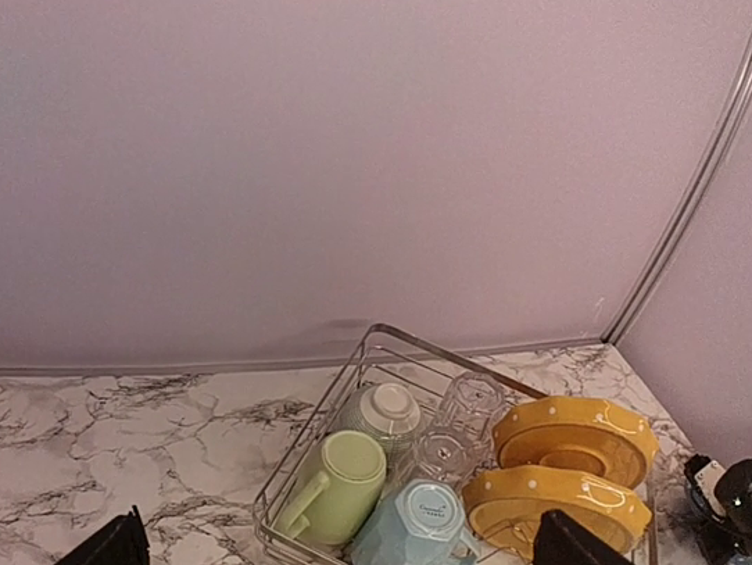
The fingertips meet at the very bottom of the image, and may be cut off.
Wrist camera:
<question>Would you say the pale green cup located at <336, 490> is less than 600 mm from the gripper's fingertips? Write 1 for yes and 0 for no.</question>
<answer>1</answer>
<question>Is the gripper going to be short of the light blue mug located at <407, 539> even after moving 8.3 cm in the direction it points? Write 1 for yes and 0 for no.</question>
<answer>1</answer>
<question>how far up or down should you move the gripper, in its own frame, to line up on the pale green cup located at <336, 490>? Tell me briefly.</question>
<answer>You'd move 21.2 cm down.</answer>
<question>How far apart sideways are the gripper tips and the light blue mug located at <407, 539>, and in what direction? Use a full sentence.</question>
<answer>Lining my fingers up with the light blue mug located at <407, 539> takes a sideways move of 5.5 cm to the right.</answer>
